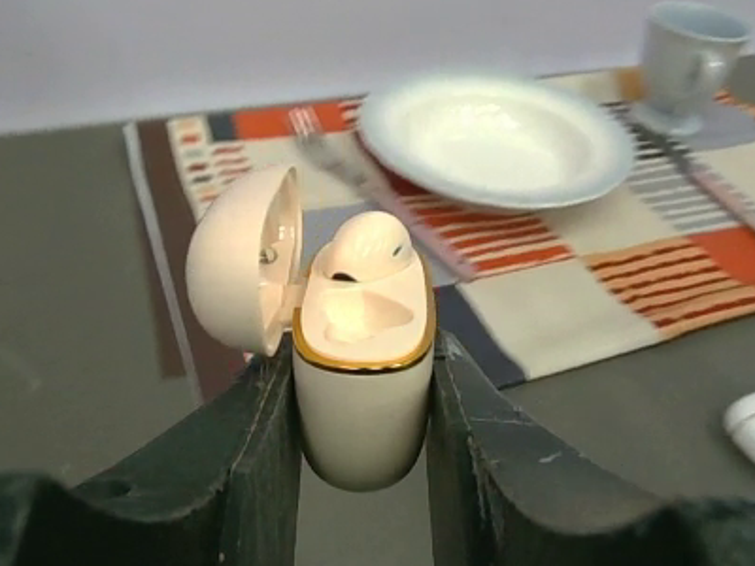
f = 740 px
[request] Report the depth value at the beige charging case.
A: 118 mm
B: 167 mm
[reply] A
[request] Report the depth value at the white earbud.
A: 81 mm
B: 30 mm
C: 133 mm
D: 49 mm
[reply] C
[request] Report the depth value at the lid seen at x=242, y=263.
A: 25 mm
B: 241 mm
C: 54 mm
D: 114 mm
[reply] D
[request] Hey, how wide's the white earbud?
[reply] 16 mm
